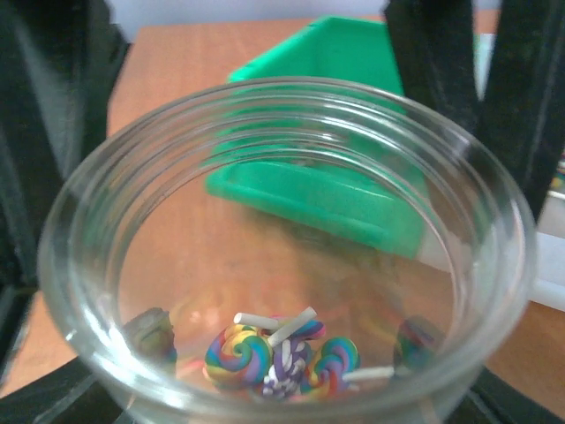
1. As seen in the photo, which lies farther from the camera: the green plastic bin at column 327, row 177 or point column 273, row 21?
point column 273, row 21
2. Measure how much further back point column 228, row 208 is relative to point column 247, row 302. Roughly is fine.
~5 centimetres
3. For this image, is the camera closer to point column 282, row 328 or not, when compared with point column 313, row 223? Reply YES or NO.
YES
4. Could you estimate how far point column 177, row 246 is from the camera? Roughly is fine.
~20 centimetres
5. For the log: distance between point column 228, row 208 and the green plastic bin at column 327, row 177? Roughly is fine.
~8 centimetres
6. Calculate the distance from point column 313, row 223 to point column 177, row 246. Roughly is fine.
~8 centimetres
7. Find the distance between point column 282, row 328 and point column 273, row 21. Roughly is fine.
~56 centimetres
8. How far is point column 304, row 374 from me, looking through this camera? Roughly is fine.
~10 centimetres
